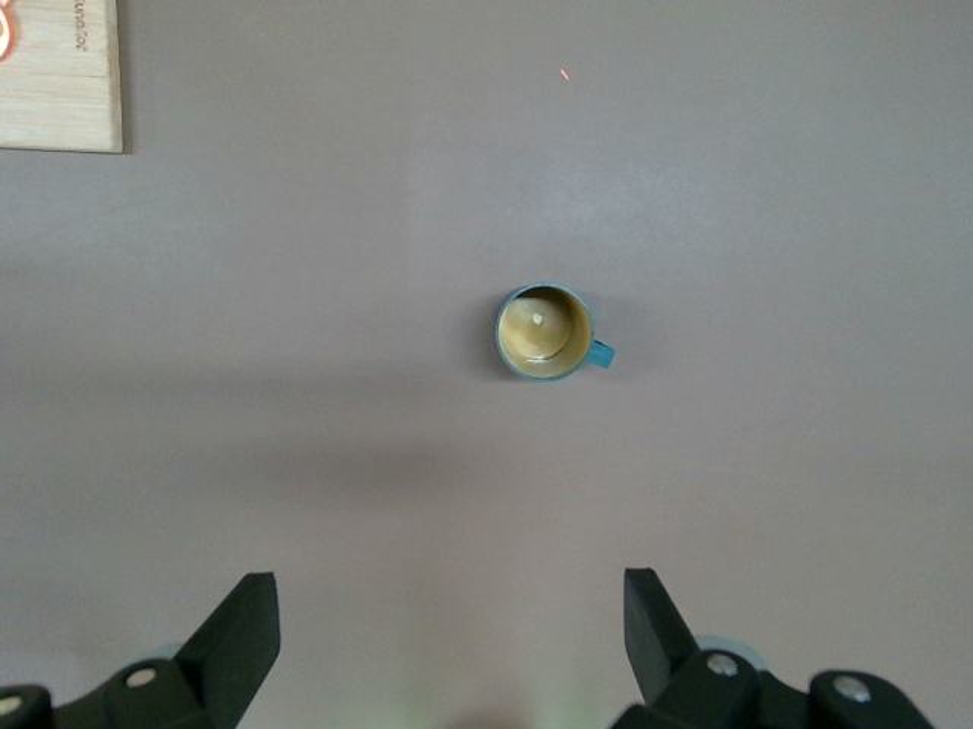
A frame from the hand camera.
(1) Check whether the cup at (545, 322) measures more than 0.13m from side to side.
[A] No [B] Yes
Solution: A
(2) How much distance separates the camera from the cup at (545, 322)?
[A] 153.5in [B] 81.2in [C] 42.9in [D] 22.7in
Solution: D
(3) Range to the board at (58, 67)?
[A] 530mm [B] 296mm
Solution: A
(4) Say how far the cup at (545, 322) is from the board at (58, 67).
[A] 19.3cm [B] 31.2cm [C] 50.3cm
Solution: C
